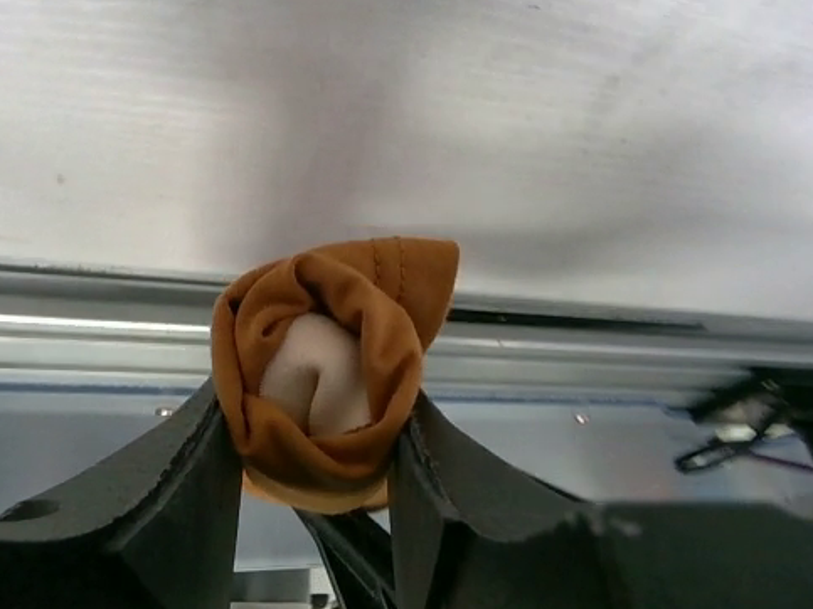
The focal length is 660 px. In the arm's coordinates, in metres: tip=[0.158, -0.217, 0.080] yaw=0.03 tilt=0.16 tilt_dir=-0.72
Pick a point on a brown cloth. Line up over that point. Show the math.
Brown cloth: at (382, 286)
Going straight down, the gripper lands at: (298, 149)
Error right in the picture ≈ 0.014 m
Error up in the picture ≈ 0.021 m (measured parallel to the ground, though from here the point appears below the landing spot)
Picture right, in the arm's axes = (cos(yaw), sin(yaw)) = (cos(0.03), sin(0.03)) = (1.000, 0.030)
Picture up, in the arm's axes = (-sin(yaw), cos(yaw)) = (-0.030, 1.000)
Move = error right × picture right + error up × picture up = 0.014 × (1.000, 0.030) + 0.021 × (-0.030, 1.000) = (0.013, 0.021) m
New position = tip + move = (0.158, -0.217) + (0.013, 0.021) = (0.171, -0.196) m
Distance to move = √(0.013² + 0.021²) = 0.025 m
Lined up before moving (within 0.02 m)? 0.025 ≥ 0.02, so no
